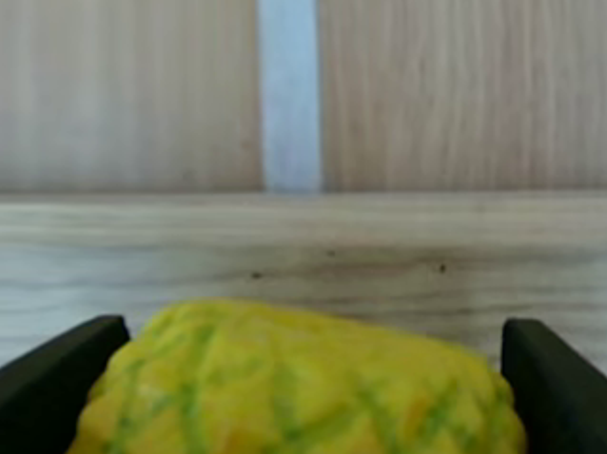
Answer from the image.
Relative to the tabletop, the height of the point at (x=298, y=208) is 22 millimeters.
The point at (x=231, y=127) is 0 millimeters above the tabletop.
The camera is 152 millimeters above the tabletop.
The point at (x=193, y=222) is 23 millimeters above the tabletop.
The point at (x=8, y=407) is 70 millimeters above the tabletop.
